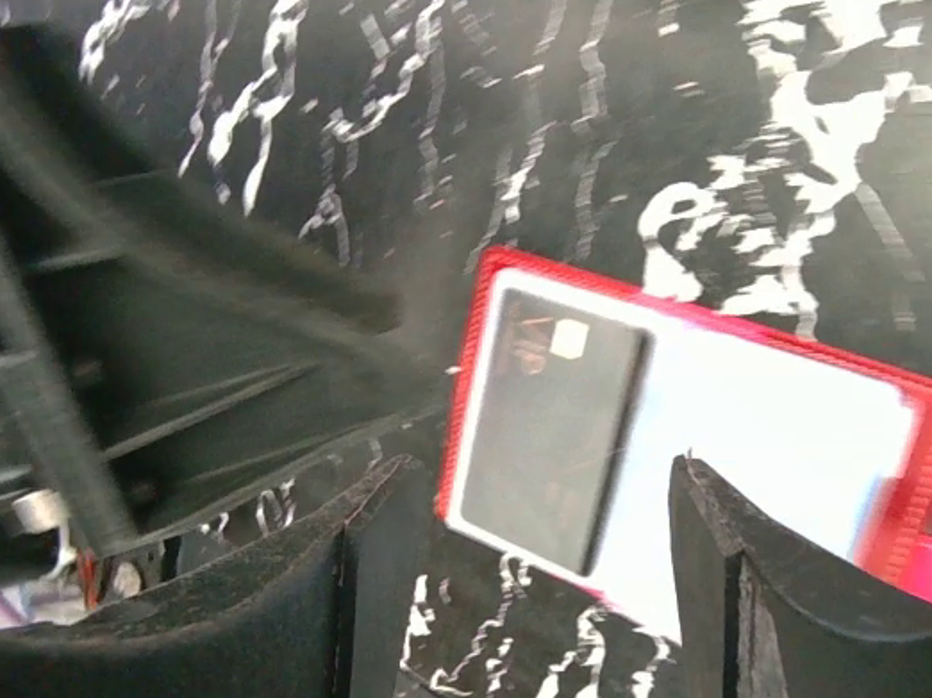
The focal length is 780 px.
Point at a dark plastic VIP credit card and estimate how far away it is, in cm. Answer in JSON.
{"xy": [568, 357], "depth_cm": 24.6}
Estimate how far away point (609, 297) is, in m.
0.24
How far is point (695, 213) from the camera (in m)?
0.23
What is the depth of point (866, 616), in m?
0.07
